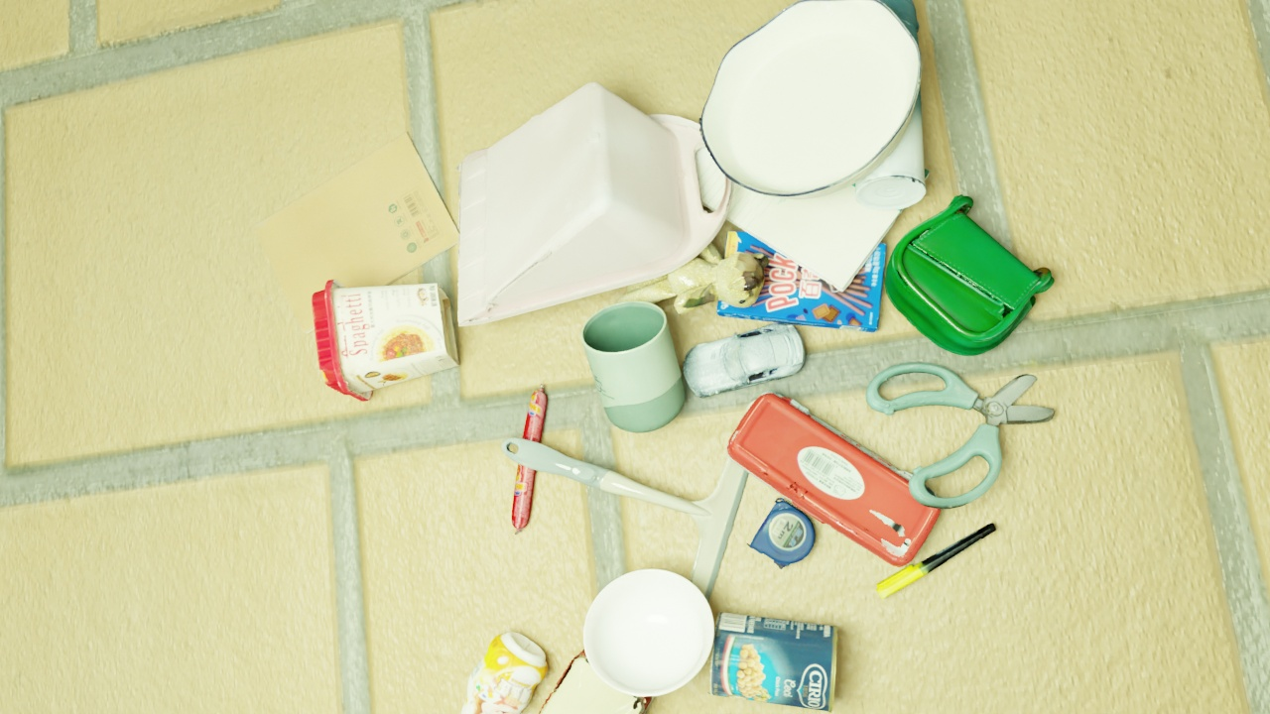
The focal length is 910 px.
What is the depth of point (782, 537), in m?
0.856
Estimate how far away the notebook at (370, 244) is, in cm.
101.2
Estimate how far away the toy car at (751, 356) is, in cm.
89.5
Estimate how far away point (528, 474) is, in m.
0.921
